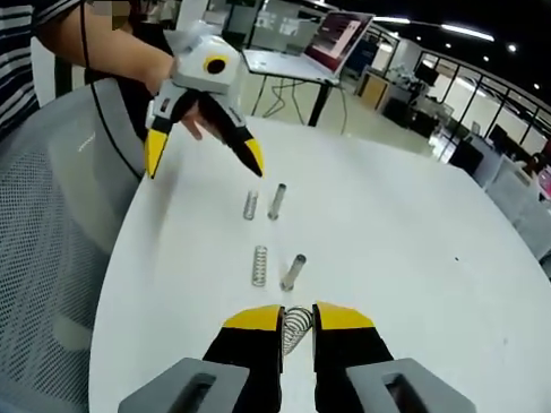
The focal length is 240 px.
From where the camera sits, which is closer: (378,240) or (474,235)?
(378,240)

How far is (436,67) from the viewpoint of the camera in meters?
4.333

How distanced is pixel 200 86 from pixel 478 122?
6.024m

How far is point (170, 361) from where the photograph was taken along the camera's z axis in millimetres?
175

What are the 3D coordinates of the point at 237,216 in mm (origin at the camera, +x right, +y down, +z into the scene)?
(-55, 15, 343)

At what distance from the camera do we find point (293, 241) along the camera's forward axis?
33.1cm

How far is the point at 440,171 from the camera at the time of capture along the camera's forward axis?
0.759m

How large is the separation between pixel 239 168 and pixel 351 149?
13.93 inches

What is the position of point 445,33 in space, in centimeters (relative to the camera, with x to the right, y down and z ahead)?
(382.0, -399.0, 334.6)

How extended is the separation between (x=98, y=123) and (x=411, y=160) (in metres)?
0.878

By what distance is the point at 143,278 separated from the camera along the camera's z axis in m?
0.232

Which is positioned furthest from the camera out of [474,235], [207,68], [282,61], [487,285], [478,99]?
[478,99]

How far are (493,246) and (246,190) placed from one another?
2.255ft

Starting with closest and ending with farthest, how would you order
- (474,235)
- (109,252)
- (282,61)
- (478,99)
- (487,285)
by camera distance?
(109,252)
(487,285)
(474,235)
(282,61)
(478,99)

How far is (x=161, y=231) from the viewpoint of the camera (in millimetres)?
288

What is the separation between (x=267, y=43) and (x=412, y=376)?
19.506ft

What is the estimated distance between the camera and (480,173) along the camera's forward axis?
120.86 inches

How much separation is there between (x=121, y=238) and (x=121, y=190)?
0.305 ft

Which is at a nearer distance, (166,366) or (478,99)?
(166,366)

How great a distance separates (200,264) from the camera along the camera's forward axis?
269 mm

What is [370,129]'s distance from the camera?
3.547m

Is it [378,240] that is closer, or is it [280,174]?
[378,240]

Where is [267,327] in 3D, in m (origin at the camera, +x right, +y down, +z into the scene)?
(-0.004, 0.047, 0.085)
